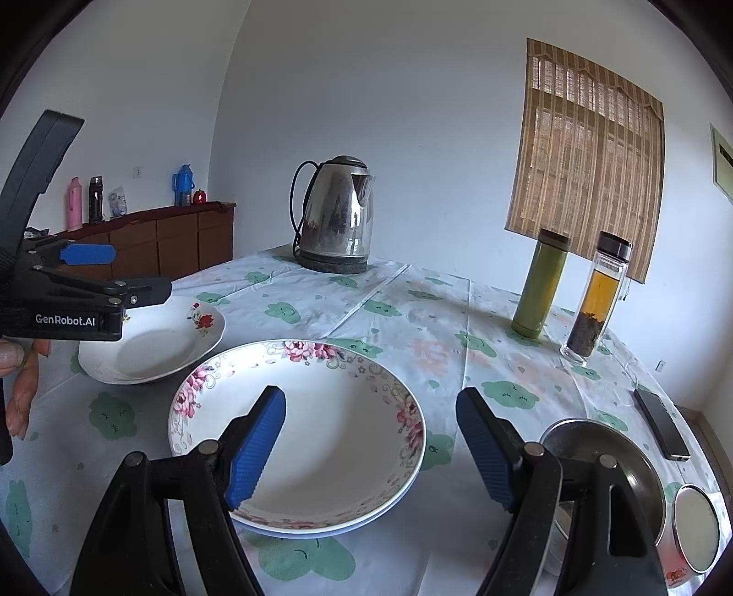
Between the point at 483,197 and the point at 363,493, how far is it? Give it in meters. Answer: 1.764 meters.
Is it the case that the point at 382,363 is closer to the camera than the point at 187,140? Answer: Yes.
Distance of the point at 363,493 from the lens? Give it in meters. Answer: 0.148 meters.
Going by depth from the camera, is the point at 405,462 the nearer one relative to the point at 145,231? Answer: Yes.
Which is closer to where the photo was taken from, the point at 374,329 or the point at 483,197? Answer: The point at 374,329.
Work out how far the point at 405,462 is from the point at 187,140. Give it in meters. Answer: 2.793 meters.
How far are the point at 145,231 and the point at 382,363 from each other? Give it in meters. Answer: 1.954 meters.
